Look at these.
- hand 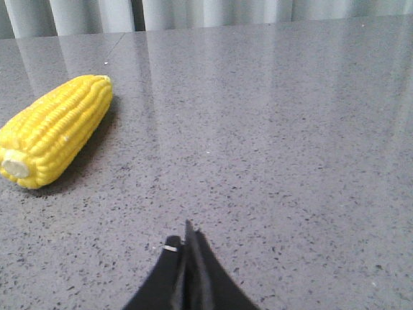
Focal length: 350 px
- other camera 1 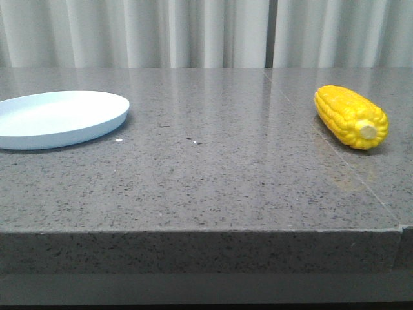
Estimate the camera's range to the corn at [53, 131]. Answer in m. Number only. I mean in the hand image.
0.246
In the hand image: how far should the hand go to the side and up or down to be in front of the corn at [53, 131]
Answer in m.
left by 0.092; up by 0.006
